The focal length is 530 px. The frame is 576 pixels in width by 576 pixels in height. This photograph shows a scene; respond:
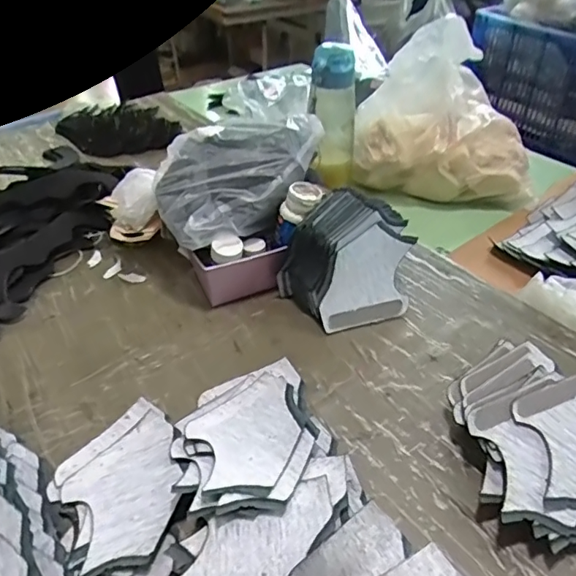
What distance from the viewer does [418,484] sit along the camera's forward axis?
0.445 metres

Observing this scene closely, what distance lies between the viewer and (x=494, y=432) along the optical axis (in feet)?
1.442

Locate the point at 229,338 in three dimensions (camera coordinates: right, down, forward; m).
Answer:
(-0.065, 0.057, 0.586)

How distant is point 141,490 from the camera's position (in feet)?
1.441

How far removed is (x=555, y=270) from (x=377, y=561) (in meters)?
0.466

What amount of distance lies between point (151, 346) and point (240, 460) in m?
0.199

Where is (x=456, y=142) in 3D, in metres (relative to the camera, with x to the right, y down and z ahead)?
(0.254, -0.220, 0.793)

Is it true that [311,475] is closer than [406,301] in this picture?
Yes

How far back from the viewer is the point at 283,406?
48.1 centimetres

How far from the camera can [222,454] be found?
447mm

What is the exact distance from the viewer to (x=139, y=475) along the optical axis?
450mm

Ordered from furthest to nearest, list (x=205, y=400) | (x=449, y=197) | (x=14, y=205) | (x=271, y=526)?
(x=449, y=197), (x=14, y=205), (x=205, y=400), (x=271, y=526)

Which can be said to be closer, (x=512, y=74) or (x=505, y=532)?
(x=505, y=532)

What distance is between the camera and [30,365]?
571mm

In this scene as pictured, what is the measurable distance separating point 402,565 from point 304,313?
0.293m

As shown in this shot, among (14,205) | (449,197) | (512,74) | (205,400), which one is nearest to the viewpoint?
(205,400)

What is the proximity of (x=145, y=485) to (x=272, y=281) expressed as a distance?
0.902 feet

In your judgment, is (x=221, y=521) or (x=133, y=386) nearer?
(x=221, y=521)

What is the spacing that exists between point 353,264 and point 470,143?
0.364 metres

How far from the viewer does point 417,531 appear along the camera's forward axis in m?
0.414

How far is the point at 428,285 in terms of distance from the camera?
640mm

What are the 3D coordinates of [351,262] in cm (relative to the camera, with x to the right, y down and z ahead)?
(7.1, -2.8, 59.0)

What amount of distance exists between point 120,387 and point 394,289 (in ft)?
1.043
